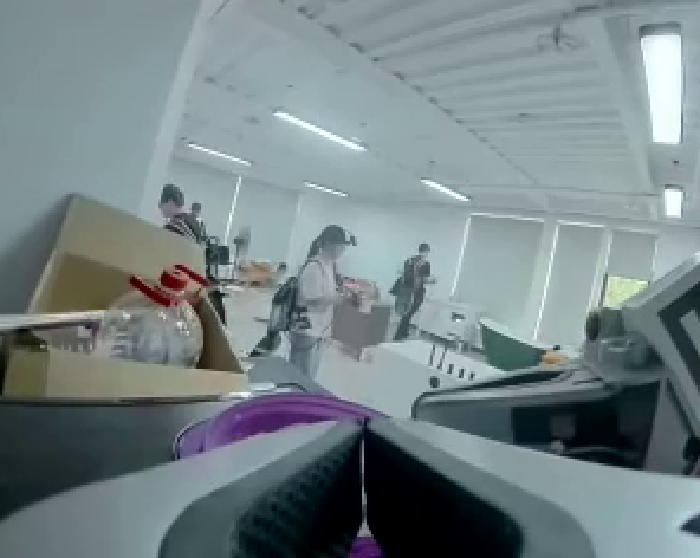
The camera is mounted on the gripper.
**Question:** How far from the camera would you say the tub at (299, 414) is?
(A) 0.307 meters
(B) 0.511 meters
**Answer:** (A) 0.307 meters

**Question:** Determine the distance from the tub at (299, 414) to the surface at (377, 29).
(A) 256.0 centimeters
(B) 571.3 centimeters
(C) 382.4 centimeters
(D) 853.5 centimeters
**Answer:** (A) 256.0 centimeters

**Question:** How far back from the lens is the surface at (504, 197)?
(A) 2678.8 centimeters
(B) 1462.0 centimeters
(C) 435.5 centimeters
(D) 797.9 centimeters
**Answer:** (C) 435.5 centimeters

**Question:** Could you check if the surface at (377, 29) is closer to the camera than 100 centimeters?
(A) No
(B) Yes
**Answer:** (A) No

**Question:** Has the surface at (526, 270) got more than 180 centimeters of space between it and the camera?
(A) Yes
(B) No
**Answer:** (A) Yes

